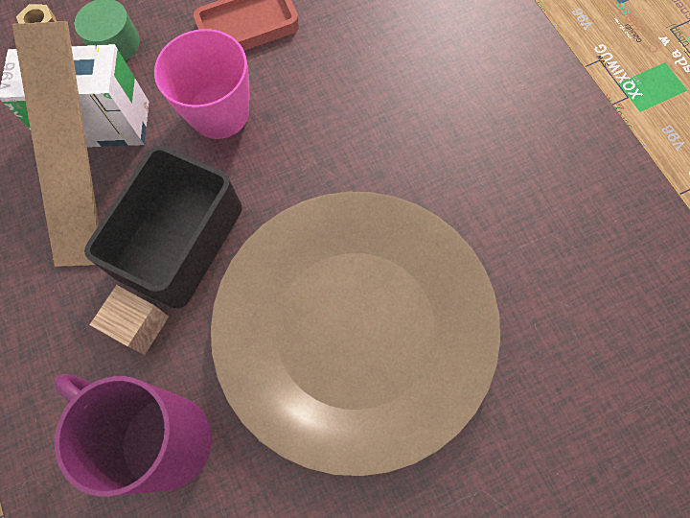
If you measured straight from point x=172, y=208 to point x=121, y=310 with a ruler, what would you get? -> 4 inches
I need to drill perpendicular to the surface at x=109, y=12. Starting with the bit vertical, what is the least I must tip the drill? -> 0 degrees
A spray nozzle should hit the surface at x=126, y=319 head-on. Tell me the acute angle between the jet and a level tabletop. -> 90 degrees
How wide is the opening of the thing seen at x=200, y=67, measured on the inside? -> 3 inches
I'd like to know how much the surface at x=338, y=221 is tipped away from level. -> 26 degrees
